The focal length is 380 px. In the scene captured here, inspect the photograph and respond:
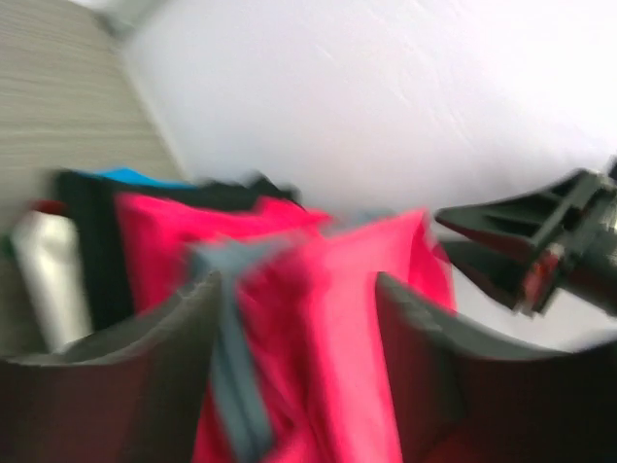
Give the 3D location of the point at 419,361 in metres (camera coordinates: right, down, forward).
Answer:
(0.029, 0.033, 0.098)

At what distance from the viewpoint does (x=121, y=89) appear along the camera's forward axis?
0.38 m

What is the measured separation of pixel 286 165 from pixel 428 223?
6.54 inches

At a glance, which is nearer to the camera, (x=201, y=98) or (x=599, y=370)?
(x=599, y=370)

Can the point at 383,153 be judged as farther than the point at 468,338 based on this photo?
Yes

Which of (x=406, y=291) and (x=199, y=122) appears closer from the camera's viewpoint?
(x=406, y=291)

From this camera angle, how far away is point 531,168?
1.141ft

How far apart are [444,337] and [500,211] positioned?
249mm

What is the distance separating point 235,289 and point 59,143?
217mm

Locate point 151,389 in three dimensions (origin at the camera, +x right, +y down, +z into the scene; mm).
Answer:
(-33, 33, 78)

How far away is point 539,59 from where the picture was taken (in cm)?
32.6

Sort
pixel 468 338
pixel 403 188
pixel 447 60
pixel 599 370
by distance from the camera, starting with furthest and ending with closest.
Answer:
pixel 403 188 > pixel 447 60 > pixel 468 338 > pixel 599 370

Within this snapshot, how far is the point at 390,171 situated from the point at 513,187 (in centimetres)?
11.7

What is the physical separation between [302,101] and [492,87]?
183 mm

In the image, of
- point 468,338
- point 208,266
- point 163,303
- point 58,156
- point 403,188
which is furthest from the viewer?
point 403,188

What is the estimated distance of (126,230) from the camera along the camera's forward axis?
0.644 ft

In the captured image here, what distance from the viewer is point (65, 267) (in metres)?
0.19

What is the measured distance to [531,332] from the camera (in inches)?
14.99

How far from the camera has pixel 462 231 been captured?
298 mm

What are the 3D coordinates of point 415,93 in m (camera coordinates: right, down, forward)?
(0.103, -0.132, 0.366)

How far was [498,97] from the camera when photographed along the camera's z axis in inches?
13.52

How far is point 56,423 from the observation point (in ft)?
0.18
